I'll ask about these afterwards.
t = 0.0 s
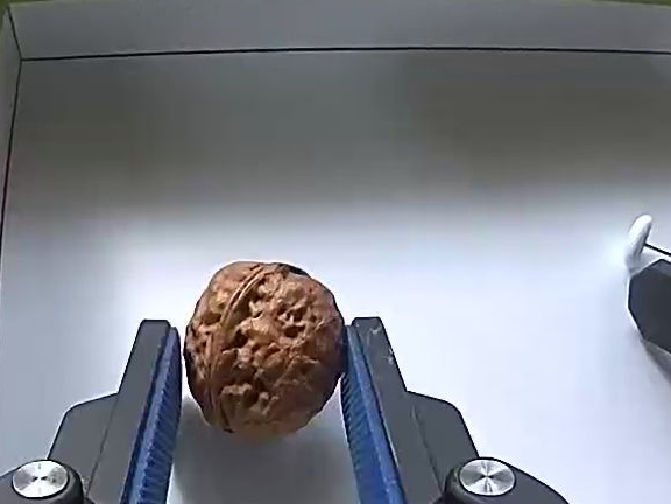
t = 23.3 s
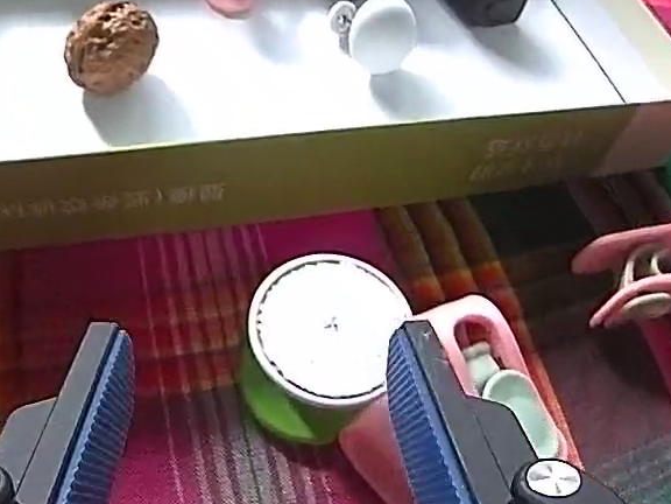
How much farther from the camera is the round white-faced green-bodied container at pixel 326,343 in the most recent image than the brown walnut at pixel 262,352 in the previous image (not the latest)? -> 31 millimetres
